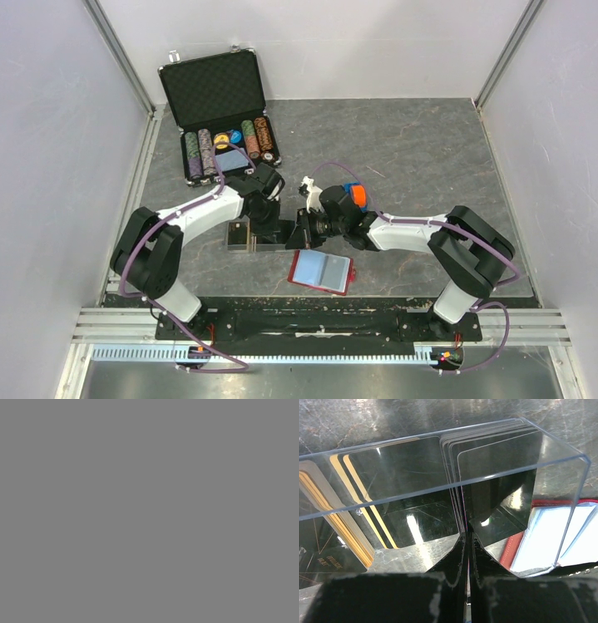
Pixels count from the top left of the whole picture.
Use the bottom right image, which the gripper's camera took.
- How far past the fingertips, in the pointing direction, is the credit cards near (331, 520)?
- 0.8 cm
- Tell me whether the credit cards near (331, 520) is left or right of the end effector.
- Left
